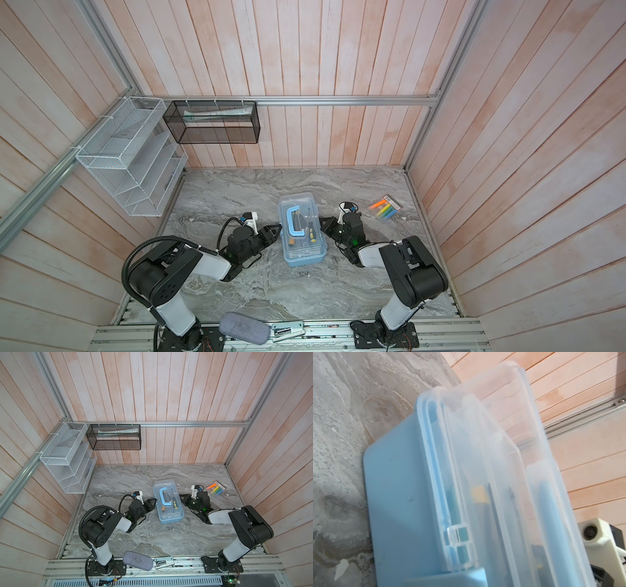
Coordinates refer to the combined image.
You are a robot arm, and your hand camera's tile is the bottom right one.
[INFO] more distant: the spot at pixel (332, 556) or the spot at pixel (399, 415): The spot at pixel (399, 415).
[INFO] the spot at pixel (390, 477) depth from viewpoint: 135 mm.
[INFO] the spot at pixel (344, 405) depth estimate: 163 mm.
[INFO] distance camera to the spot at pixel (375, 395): 204 mm.
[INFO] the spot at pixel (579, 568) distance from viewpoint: 100 mm.
